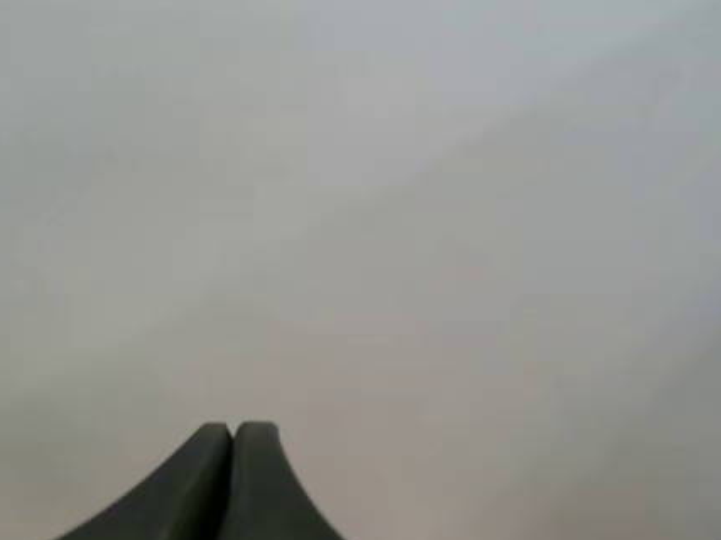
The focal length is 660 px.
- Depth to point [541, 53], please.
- 33.6 cm
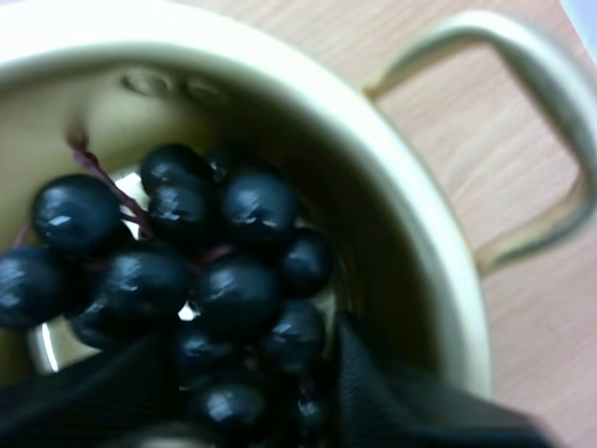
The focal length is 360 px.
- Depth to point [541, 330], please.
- 15.9 cm
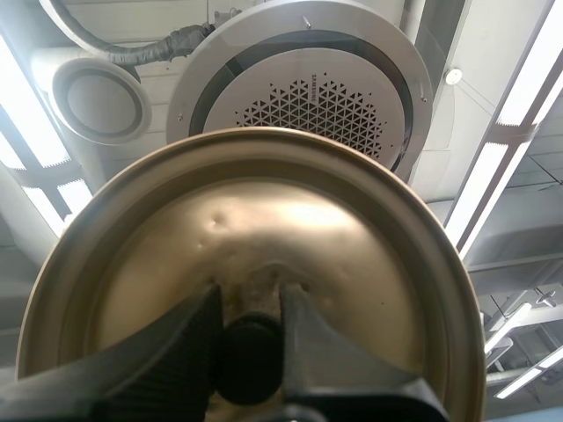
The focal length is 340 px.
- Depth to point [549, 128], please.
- 217.7 cm
